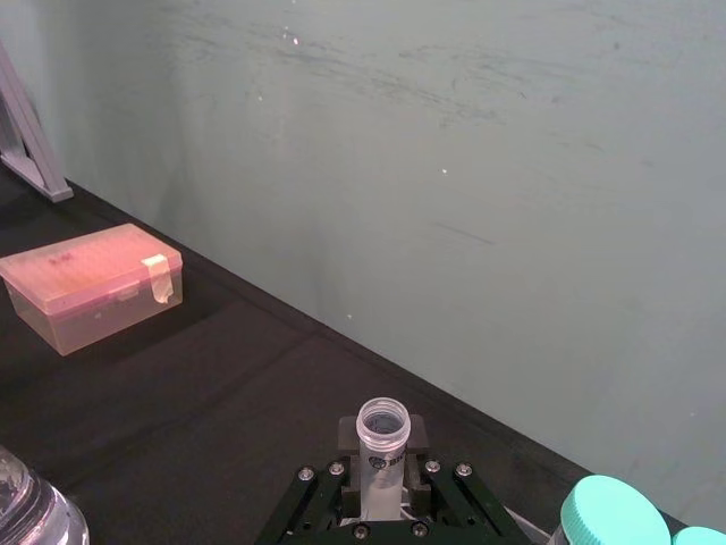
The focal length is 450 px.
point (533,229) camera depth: 62.7 cm
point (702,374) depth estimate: 57.4 cm
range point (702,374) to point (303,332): 52.6 cm
